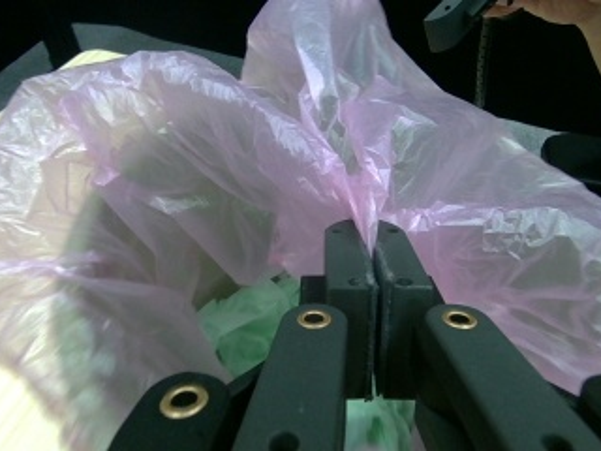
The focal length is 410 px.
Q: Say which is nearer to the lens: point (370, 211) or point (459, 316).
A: point (459, 316)
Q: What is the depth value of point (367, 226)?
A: 4 inches
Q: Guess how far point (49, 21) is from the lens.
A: 58 inches
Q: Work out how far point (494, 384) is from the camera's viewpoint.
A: 2 inches
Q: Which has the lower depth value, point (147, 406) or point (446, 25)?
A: point (147, 406)
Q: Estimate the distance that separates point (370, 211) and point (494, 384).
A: 3 inches
